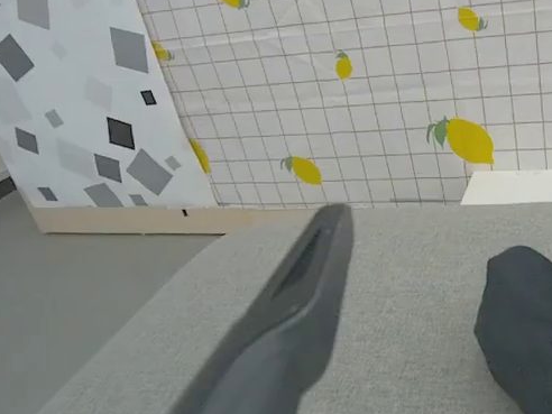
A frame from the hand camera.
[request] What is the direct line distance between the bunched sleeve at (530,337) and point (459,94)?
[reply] 0.745 metres.
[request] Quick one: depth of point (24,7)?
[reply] 1.256 metres.
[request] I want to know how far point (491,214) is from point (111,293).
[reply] 1.032 metres.
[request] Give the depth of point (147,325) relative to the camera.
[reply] 0.461 metres.
